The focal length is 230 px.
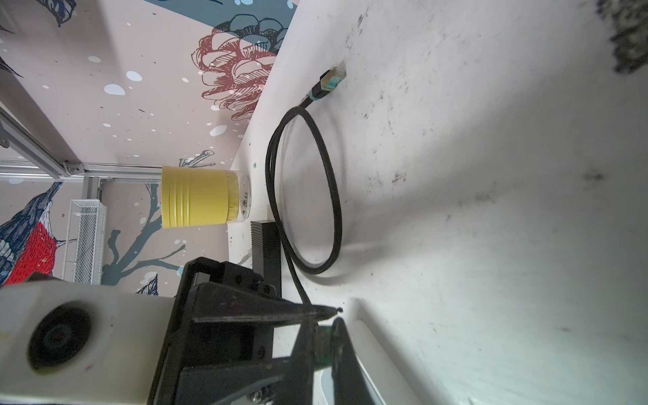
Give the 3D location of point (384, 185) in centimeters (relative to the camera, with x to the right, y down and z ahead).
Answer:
(4.2, -0.9, 15.9)

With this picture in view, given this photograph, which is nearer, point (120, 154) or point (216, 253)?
point (120, 154)

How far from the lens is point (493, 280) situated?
103mm

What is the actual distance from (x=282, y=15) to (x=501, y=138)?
354 mm

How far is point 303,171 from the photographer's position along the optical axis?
0.267 meters

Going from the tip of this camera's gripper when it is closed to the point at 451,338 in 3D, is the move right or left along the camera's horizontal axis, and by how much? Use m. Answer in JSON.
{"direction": "right", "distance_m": 0.068}

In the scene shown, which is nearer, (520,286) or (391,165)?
(520,286)

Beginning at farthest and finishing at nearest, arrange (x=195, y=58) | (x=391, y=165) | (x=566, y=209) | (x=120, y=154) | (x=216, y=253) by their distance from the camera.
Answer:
1. (x=216, y=253)
2. (x=120, y=154)
3. (x=195, y=58)
4. (x=391, y=165)
5. (x=566, y=209)

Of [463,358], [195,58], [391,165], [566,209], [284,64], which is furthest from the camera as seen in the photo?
[195,58]

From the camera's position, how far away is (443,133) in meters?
0.122

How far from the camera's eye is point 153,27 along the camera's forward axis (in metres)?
0.334

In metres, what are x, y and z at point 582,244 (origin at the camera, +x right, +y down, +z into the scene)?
(0.091, 0.015, 0.080)

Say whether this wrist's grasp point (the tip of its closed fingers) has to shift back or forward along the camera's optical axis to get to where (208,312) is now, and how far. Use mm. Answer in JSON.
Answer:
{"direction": "forward", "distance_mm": 34}

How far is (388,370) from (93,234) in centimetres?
81.5

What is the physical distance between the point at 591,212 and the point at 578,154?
0.76 inches

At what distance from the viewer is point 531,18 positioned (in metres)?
0.091

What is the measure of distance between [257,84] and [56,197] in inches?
25.67

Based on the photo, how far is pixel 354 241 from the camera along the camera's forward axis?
0.616 feet

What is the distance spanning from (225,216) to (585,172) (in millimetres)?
493

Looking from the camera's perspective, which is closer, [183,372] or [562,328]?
[562,328]

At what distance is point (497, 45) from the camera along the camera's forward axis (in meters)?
0.101

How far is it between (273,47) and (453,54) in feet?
1.141

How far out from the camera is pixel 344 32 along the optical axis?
0.198 meters

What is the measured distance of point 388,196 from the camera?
0.156 m

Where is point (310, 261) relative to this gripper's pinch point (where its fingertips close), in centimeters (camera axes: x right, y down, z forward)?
(-1.4, 1.4, 15.9)

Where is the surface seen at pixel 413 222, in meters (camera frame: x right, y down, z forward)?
(0.055, 0.013, 0.140)

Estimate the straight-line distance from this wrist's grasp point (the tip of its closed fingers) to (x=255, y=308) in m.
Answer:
0.048
